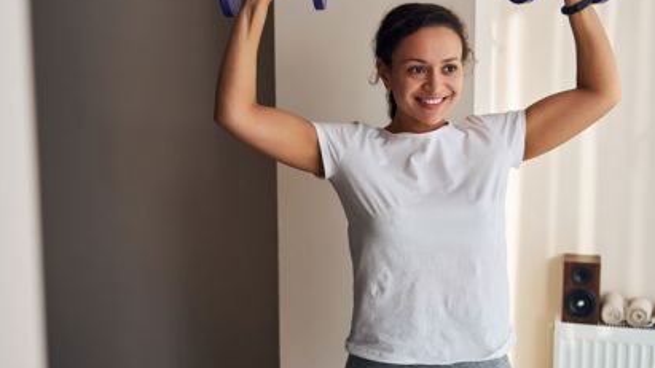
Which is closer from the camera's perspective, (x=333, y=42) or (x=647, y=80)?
(x=333, y=42)

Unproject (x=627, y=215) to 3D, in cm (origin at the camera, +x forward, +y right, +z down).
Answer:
(172, 74, 8)

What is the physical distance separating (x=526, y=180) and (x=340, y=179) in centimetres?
87

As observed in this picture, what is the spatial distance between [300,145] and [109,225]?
1102mm

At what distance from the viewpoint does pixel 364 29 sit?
4.54 ft

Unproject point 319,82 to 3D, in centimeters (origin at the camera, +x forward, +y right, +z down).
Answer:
(142, -2, -21)

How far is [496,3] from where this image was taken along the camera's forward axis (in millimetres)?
1612

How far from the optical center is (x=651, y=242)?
1.72 metres

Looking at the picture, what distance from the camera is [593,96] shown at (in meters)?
1.06

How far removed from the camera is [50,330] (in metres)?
2.11

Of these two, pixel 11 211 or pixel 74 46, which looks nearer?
pixel 11 211

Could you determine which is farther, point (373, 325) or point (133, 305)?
point (133, 305)

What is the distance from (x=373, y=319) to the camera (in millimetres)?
1040

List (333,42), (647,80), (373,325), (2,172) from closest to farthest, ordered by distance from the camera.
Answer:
(2,172) < (373,325) < (333,42) < (647,80)

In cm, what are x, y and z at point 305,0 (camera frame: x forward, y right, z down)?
(141, -4, -37)

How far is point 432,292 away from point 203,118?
3.32 ft

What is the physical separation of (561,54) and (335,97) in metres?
0.65

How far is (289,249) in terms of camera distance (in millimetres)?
1494

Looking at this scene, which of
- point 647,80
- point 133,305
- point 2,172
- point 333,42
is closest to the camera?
point 2,172

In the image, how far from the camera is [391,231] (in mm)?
1012

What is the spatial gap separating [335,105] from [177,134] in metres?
0.61

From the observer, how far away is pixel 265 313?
1880 millimetres

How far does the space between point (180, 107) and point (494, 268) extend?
3.57 ft
